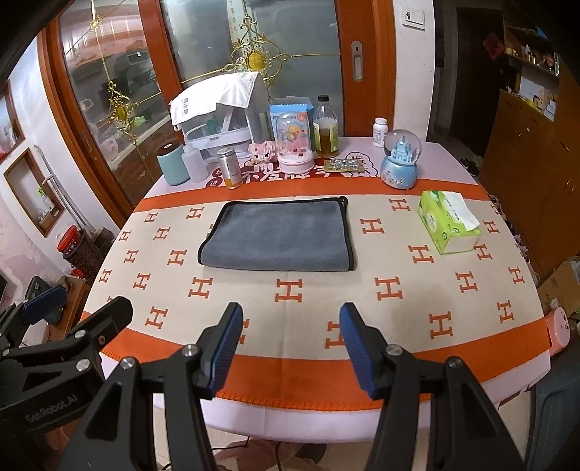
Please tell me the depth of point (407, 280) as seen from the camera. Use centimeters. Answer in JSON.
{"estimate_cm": 35.9}
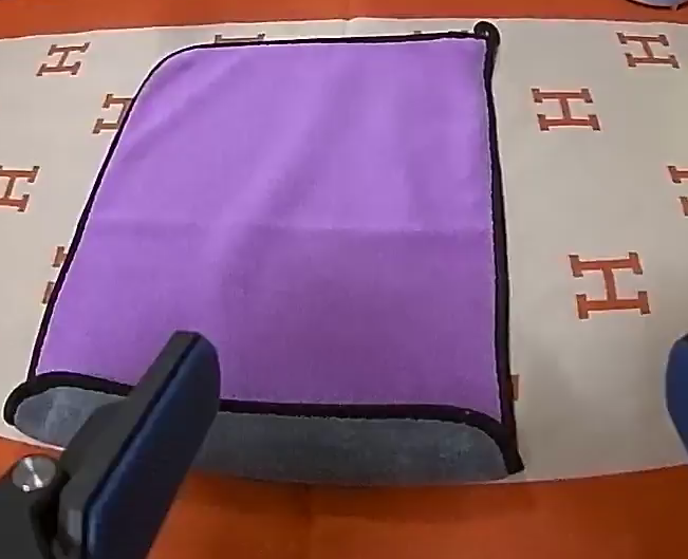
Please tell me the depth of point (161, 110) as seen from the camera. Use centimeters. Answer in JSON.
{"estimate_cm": 48.2}
